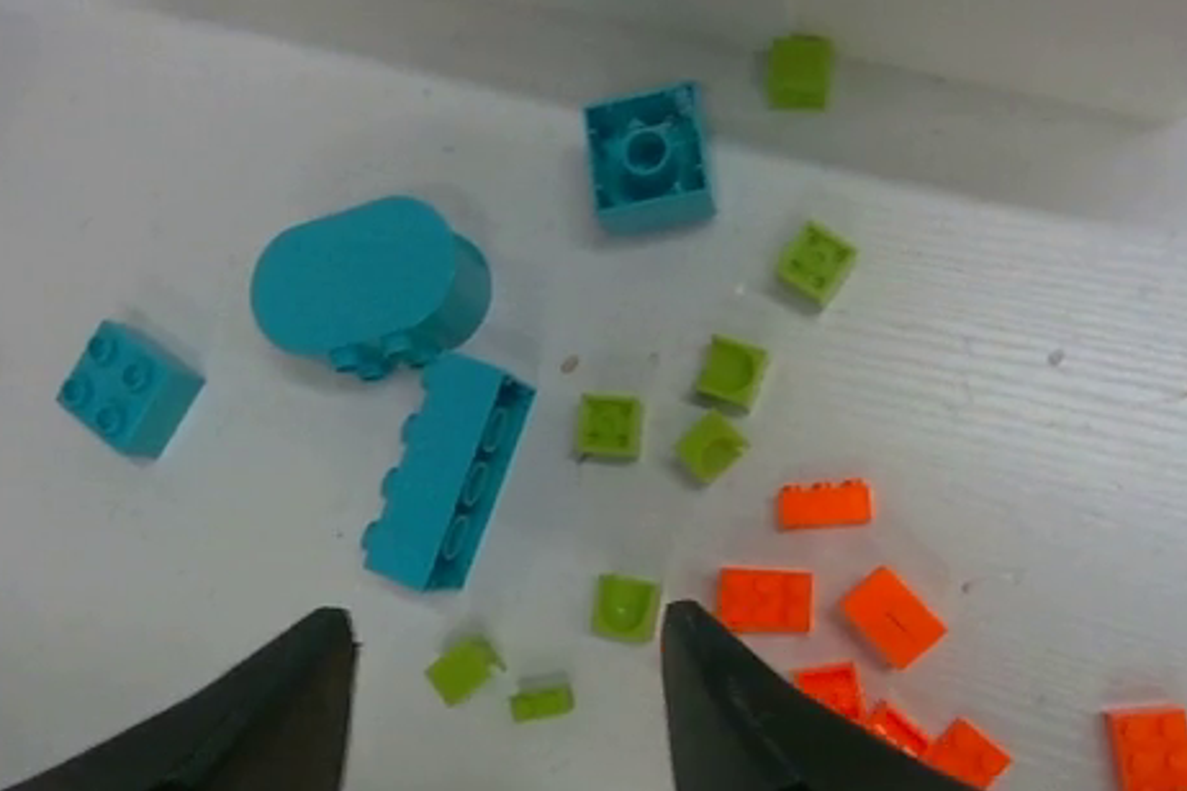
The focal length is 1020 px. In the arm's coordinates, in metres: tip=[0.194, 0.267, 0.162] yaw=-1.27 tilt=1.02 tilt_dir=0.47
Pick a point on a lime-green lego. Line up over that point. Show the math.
Lime-green lego: at (802, 57)
Going straight down, the gripper lands at: (665, 623)
Gap right in the image ~ 0.045 m
Gap up in the image ~ 0.147 m
Image right, in the arm's axes = (cos(yaw), sin(yaw)) = (cos(-1.27), sin(-1.27)) = (0.296, -0.955)
Image up, in the arm's axes = (-sin(yaw), cos(yaw)) = (0.955, 0.296)
Move = gap right * image right + gap up * image up = 0.045 * (0.296, -0.955) + 0.147 * (0.955, 0.296) = (0.154, 0.001) m
New position = tip + move = (0.194, 0.267) + (0.154, 0.001) = (0.348, 0.268) m
Length of the move = sqrt(0.154**2 + 0.001**2) = 0.154 m
Lined up before the move (within 0.02 m)? 0.154 >= 0.02, so no
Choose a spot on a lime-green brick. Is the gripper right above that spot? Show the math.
Lime-green brick: at (733, 365)
Going straight down, the gripper lands at: (665, 623)
Gap right in the image ~ 0.022 m
Gap up in the image ~ 0.068 m
Image right, in the arm's axes = (cos(yaw), sin(yaw)) = (cos(-1.27), sin(-1.27)) = (0.296, -0.955)
Image up, in the arm's axes = (-sin(yaw), cos(yaw)) = (0.955, 0.296)
Move = gap right * image right + gap up * image up = 0.022 * (0.296, -0.955) + 0.068 * (0.955, 0.296) = (0.071, -0.001) m
New position = tip + move = (0.194, 0.267) + (0.071, -0.001) = (0.265, 0.266) m
Length of the move = sqrt(0.071**2 + (-0.001)**2) = 0.071 m
Lined up (within 0.02 m)? 0.071 >= 0.02, so no
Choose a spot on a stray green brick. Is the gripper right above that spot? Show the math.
Stray green brick: at (813, 268)
Going straight down, the gripper lands at: (665, 623)
Gap right in the image ~ 0.044 m
Gap up in the image ~ 0.092 m
Image right, in the arm's axes = (cos(yaw), sin(yaw)) = (cos(-1.27), sin(-1.27)) = (0.296, -0.955)
Image up, in the arm's axes = (-sin(yaw), cos(yaw)) = (0.955, 0.296)
Move = gap right * image right + gap up * image up = 0.044 * (0.296, -0.955) + 0.092 * (0.955, 0.296) = (0.101, -0.015) m
New position = tip + move = (0.194, 0.267) + (0.101, -0.015) = (0.295, 0.252) m
Length of the move = sqrt(0.101**2 + (-0.015)**2) = 0.102 m
Lined up (within 0.02 m)? 0.102 >= 0.02, so no
